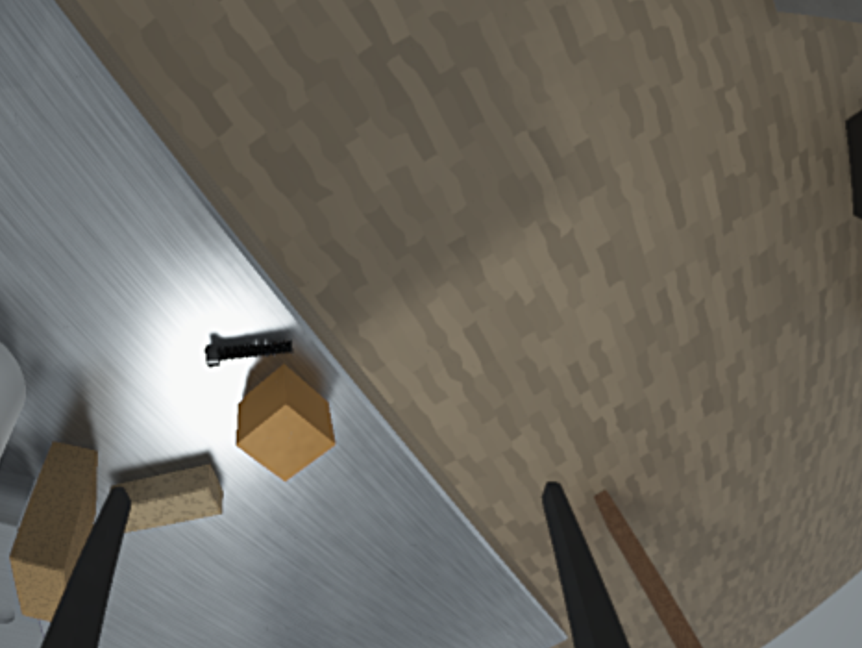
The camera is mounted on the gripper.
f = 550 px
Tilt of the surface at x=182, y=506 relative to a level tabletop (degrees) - 0°
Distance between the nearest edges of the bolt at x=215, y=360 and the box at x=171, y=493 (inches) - 2.1 in
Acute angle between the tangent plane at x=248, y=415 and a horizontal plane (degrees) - 90°
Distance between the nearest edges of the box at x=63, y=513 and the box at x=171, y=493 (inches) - 0.3 in
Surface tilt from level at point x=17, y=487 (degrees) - 90°
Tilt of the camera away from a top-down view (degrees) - 32°
